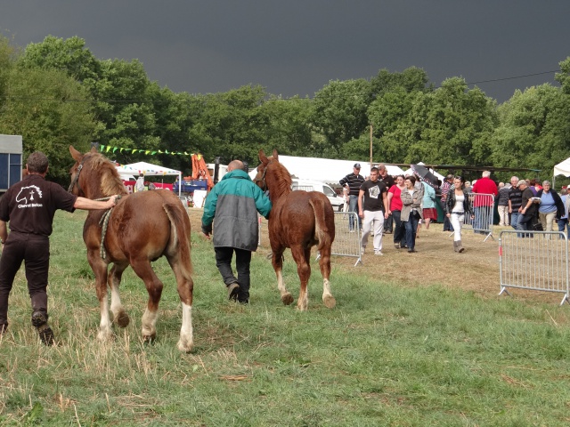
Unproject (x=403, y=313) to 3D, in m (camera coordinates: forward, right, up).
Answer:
(10.49, 1.58, -1.33)

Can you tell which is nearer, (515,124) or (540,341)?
(540,341)

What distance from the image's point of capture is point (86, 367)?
260 inches

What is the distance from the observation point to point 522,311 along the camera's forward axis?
1151 centimetres

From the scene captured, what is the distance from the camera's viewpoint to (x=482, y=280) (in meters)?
15.3

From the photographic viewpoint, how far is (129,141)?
246 feet

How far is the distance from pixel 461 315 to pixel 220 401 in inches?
210

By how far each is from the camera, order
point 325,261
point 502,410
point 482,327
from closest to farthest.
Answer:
point 502,410
point 482,327
point 325,261

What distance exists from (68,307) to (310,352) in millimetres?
3682

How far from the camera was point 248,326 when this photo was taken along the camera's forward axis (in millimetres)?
9023

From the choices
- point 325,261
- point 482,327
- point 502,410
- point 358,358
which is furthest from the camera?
point 325,261

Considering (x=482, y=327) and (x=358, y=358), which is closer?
(x=358, y=358)

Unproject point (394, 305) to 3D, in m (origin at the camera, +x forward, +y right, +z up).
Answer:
(11.24, 1.56, -1.31)

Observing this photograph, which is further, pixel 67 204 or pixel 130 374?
pixel 67 204

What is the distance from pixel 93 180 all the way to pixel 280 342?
2902 mm

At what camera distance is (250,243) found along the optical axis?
11070 mm

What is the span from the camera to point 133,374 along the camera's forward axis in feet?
21.1

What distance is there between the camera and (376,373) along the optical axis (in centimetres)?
683

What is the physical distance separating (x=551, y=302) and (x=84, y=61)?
6781cm

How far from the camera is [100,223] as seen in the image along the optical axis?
8.50m

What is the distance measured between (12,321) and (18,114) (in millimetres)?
50213

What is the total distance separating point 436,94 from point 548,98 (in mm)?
12375

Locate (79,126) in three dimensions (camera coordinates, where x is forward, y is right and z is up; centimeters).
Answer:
(5972, -1555, 658)
